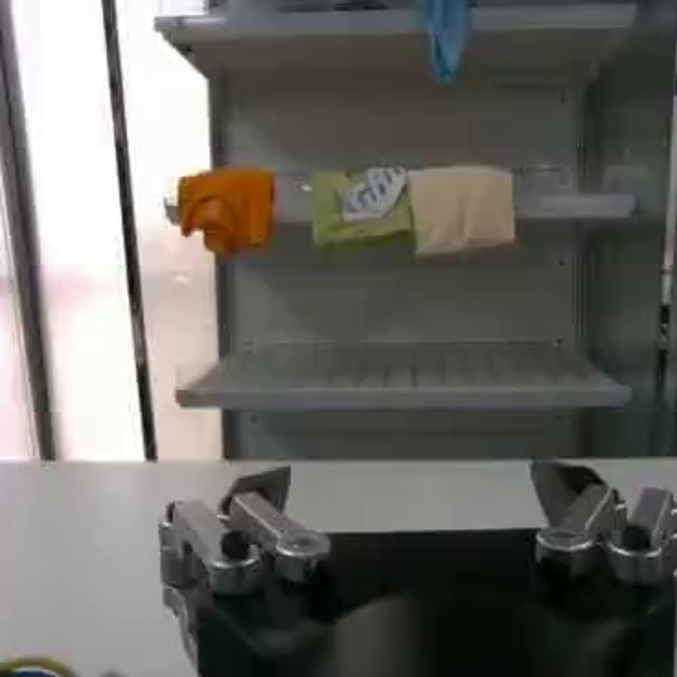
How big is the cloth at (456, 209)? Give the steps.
True size ≈ 19.0 cm
Endpoints: (413, 213), (514, 205)
Size in the image = √((514 - 413)² + (213 - 205)²) = 101 px
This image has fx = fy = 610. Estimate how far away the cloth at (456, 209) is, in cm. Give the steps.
Depth = focal length · true size / size in the image = 610 · 19.0 / 101 = 114.8 cm
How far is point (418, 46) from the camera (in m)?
1.243
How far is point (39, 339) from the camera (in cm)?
187.8
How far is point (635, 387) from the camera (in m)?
1.192
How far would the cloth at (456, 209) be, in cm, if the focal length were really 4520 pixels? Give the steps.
Depth = focal length · true size / size in the image = 4520 · 19.0 / 101 = 850.3 cm
